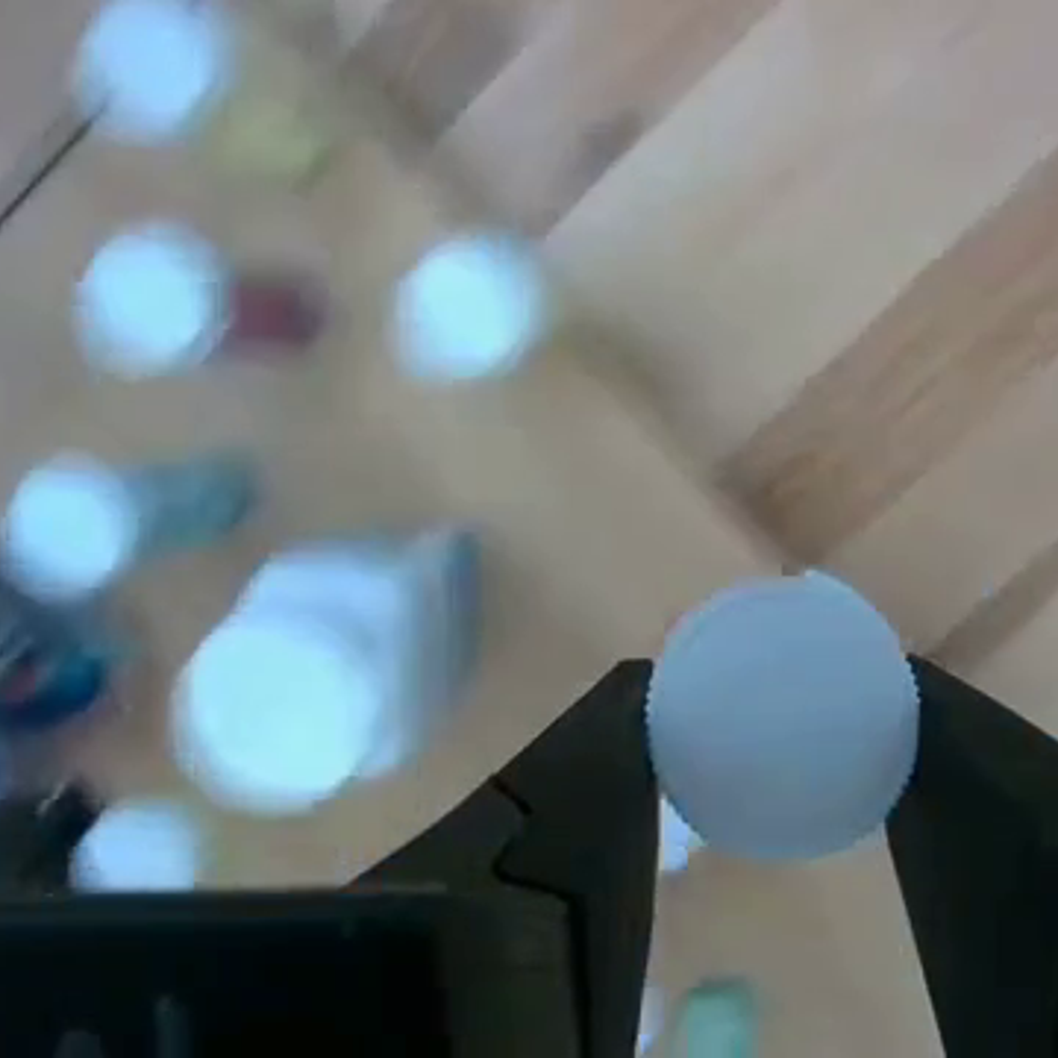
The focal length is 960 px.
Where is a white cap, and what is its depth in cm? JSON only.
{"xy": [786, 715], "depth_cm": 8.9}
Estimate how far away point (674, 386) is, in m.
0.297
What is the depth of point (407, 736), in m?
0.209
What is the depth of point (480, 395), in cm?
25.4
